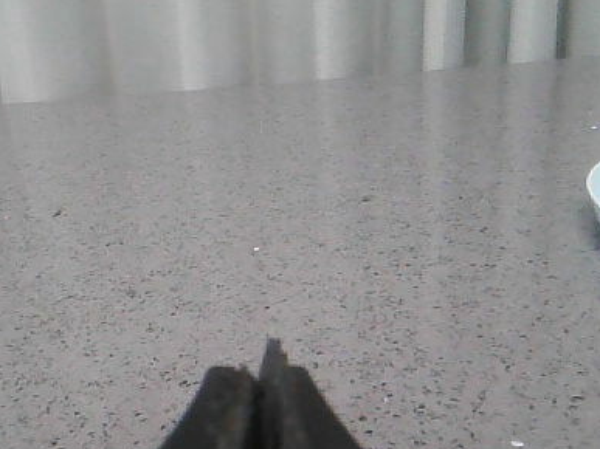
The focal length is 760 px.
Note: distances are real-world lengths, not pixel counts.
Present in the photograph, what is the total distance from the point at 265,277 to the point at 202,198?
117 mm

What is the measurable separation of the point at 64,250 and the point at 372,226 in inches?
6.35

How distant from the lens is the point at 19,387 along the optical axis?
27.4 cm

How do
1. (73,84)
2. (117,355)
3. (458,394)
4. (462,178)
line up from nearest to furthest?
(458,394) < (117,355) < (462,178) < (73,84)

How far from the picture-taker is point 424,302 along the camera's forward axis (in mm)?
322

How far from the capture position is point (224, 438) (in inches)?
3.63

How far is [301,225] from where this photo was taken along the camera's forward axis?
16.00 inches

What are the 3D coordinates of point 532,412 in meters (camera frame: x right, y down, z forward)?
(0.075, 0.061, 0.251)

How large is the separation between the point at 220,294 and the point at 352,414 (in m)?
0.102

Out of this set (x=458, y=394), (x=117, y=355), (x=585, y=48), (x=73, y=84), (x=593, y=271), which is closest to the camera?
(x=458, y=394)

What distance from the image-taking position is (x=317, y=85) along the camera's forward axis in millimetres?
721

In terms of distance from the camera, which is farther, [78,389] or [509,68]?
[509,68]

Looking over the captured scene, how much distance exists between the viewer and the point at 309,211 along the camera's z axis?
1.394 feet

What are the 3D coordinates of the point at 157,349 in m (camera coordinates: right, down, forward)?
(-0.056, 0.049, 0.296)

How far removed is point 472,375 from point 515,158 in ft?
0.826

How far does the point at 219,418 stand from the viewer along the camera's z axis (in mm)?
98

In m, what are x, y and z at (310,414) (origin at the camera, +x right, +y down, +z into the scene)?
(0.001, 0.025, 0.100)

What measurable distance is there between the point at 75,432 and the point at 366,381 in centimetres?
10.2

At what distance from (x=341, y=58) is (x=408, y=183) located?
0.327 meters

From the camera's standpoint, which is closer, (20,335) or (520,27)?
(20,335)

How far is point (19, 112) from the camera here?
2.247 feet

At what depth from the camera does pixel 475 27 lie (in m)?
0.779

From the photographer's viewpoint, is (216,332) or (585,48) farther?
(585,48)
